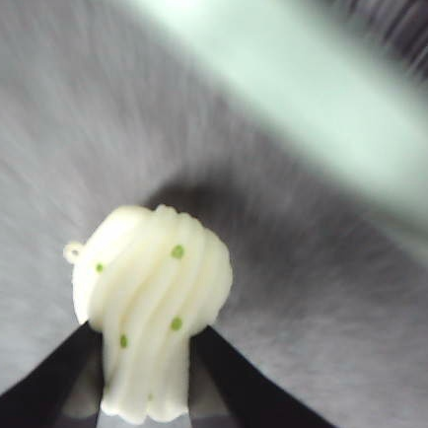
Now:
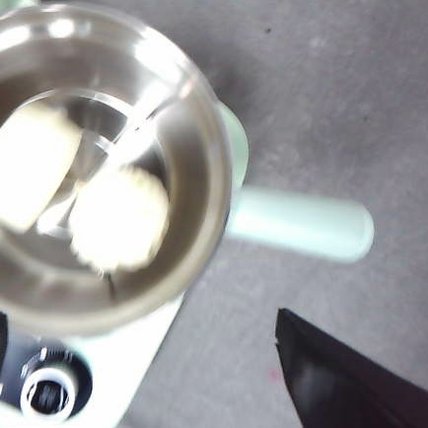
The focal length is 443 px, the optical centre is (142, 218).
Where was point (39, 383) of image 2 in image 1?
out of view
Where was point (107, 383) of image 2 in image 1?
out of view
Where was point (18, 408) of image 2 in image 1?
out of view
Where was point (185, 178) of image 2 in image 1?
out of view
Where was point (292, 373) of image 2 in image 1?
on the gripper
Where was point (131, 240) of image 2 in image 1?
out of view
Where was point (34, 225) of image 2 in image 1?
out of view
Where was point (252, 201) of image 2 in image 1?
out of view
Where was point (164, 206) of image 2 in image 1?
out of view
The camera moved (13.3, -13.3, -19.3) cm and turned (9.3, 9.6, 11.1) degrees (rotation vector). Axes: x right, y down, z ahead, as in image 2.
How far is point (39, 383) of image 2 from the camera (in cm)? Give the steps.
Match in image 1: out of view, so can't triangulate
Estimated depth ≈ 27.0 cm
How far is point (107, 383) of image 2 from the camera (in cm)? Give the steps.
Match in image 1: out of view, so can't triangulate
Estimated depth ≈ 29.1 cm
